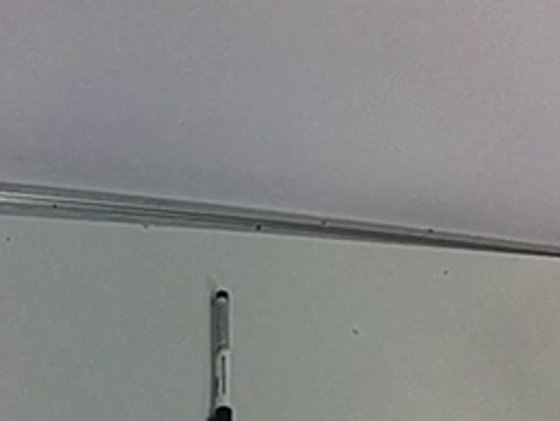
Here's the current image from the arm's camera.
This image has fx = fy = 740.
the spot at [134, 16] to the spot at [393, 385] straight line (cm) = 34.5
the spot at [9, 164] to the spot at [336, 337] straight line (cm) = 28.8
the spot at [408, 323] to the spot at [18, 409] straight line (cm) = 35.9
more distant: the spot at [134, 16] or the spot at [18, 409] = spot at [134, 16]
farther one between the spot at [408, 323] and the spot at [9, 199] = spot at [408, 323]
depth at the spot at [393, 385] (cm) = 58.3
